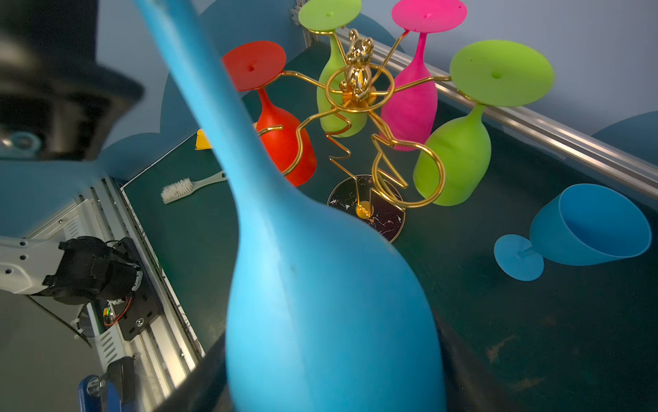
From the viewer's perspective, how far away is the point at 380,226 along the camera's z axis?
0.442 meters

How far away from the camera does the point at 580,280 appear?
1.233ft

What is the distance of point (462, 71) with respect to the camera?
0.652ft

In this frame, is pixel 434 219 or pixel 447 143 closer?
pixel 447 143

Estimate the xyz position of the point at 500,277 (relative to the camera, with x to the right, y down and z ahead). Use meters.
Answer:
(0.288, 0.141, 0.392)

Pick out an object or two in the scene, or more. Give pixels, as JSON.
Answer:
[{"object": "pink glass", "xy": [410, 106]}, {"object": "red glass", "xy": [284, 146]}]

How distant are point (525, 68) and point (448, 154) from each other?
9.5 cm

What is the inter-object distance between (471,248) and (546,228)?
141 mm

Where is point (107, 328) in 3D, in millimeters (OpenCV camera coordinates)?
(-427, 248, 441)

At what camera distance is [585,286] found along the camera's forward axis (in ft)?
1.218

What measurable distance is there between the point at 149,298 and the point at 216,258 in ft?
0.443

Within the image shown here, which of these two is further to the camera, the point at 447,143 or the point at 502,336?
the point at 502,336

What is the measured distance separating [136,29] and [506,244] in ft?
2.832

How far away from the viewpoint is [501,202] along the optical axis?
1.482 ft

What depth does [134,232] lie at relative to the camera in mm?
528

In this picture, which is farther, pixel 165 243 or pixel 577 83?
pixel 165 243

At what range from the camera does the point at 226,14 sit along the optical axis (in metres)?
0.616

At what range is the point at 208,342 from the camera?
1.344 ft
